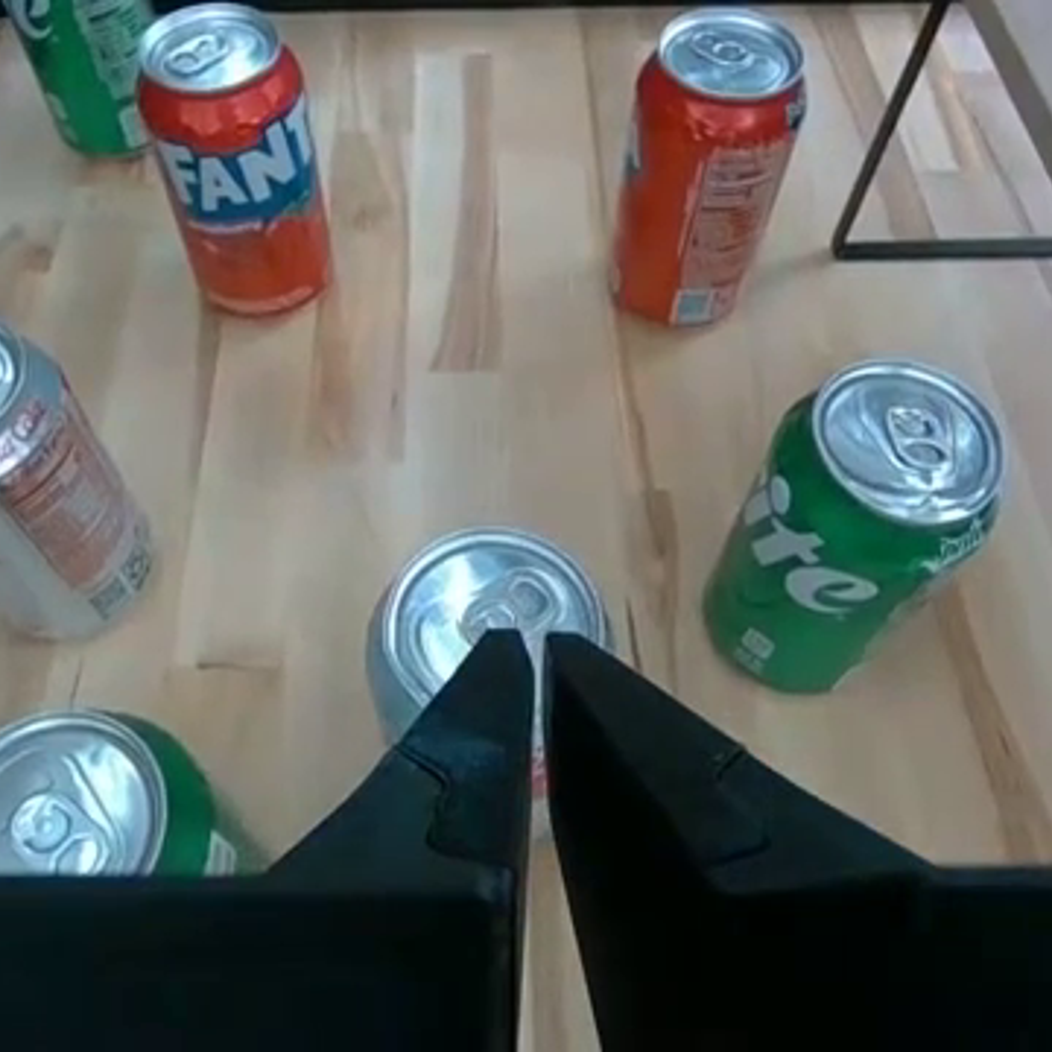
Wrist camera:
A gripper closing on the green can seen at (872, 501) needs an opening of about 6 cm.
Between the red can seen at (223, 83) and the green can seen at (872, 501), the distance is 27 cm.
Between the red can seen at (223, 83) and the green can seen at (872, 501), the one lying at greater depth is the red can.
